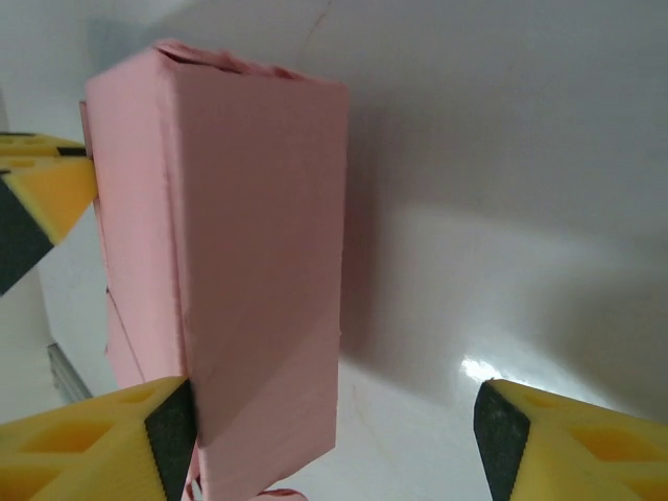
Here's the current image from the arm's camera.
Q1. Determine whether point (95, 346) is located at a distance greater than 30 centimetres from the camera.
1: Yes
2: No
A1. 1

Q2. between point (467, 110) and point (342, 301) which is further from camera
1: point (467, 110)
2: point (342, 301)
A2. 2

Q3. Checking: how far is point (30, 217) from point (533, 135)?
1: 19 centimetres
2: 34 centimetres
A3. 1

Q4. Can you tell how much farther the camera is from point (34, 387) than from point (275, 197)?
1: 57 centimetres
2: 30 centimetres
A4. 1

